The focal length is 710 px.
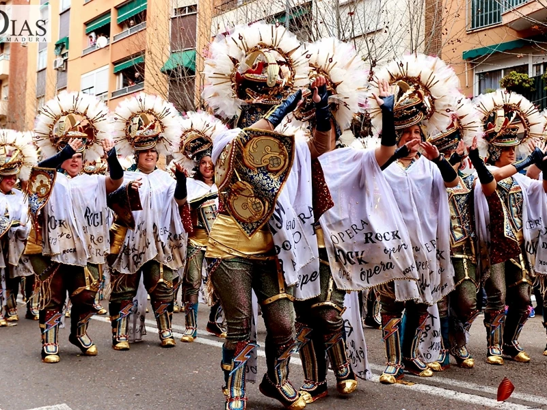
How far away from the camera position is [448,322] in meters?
6.37

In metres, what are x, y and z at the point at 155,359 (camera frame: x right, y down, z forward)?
(-1.15, 1.50, 6.93)

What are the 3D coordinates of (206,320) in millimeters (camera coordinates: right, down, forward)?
(-943, 1640, 10080)

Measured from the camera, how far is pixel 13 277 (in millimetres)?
10584

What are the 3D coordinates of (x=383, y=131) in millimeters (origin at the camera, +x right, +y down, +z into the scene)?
(735, -490, 4751)

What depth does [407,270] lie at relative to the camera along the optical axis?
5.10 meters

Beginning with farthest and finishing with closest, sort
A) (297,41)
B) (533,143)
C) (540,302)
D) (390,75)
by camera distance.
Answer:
(540,302)
(533,143)
(390,75)
(297,41)

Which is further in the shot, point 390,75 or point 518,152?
point 518,152

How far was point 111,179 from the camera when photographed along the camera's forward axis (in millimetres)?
6947

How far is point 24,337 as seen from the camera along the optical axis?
8.62 metres

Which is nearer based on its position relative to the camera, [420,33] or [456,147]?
[456,147]

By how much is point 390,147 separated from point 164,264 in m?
3.68

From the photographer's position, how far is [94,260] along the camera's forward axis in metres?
7.03

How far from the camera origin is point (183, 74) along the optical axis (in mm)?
18922

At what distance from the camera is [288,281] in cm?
446

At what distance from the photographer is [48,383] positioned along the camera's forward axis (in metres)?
5.83

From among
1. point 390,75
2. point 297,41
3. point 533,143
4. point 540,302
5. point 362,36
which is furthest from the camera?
point 362,36

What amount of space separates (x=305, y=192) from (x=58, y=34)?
1362 inches

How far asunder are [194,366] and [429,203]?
8.45ft

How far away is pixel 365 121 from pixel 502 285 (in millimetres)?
4668

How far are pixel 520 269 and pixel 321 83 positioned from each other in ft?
11.3

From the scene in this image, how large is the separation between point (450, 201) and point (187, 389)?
2807mm

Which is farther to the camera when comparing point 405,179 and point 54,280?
point 54,280
